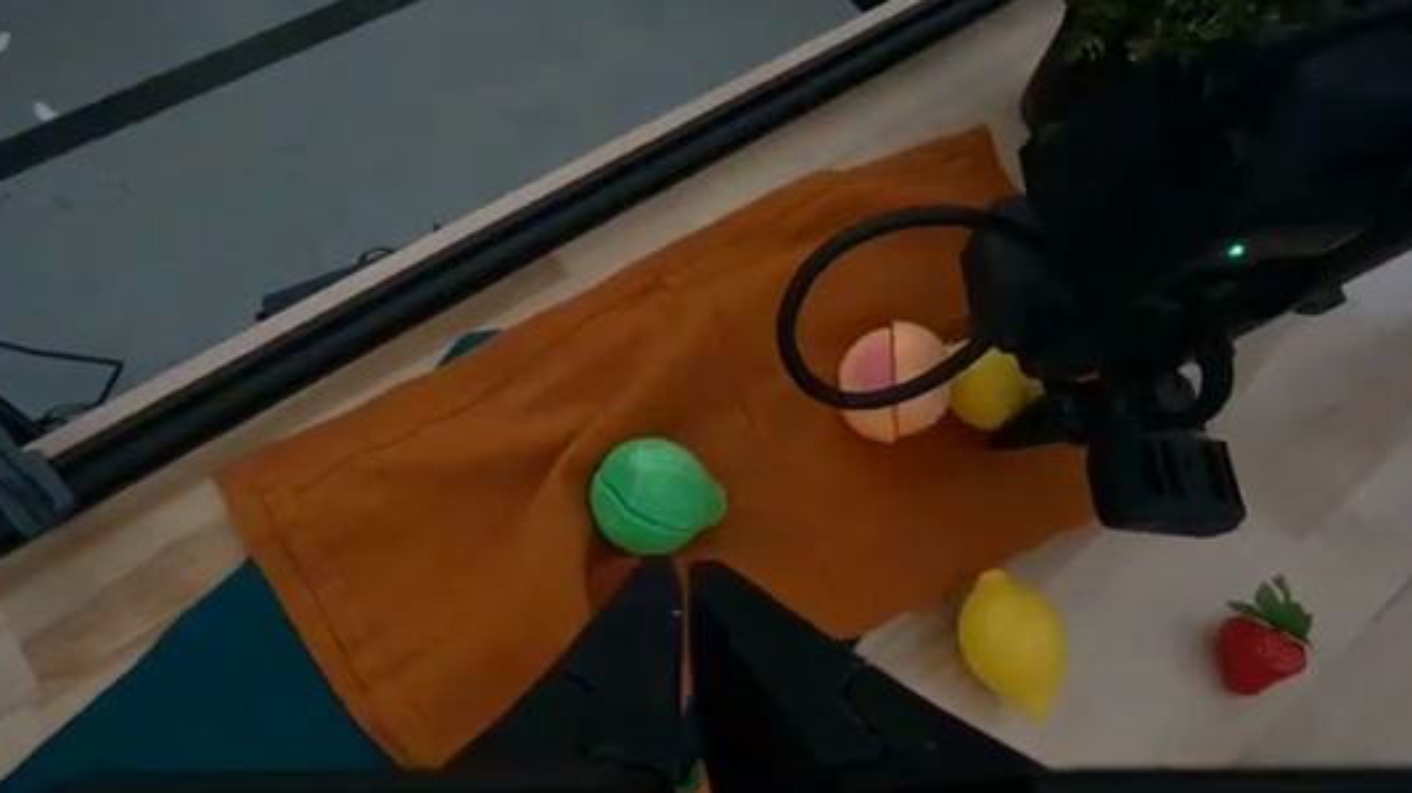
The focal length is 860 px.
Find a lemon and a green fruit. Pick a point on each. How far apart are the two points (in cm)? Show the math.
Lemon: at (1011, 635), depth ≈ 36.0 cm
Green fruit: at (659, 500), depth ≈ 35.3 cm
Gap in the image plane ≈ 16.0 cm
Depth gap = 36.0 - 35.3 = 0.7 cm
Straight-line distance = √(gap in the image plane² + depth gap²) = √(16.0² + 0.7²) = 16.0 cm
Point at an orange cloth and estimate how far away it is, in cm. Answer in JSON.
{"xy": [411, 516], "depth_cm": 37.4}
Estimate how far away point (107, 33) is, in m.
1.498
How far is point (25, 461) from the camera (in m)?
0.342
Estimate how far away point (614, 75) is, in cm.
158.9
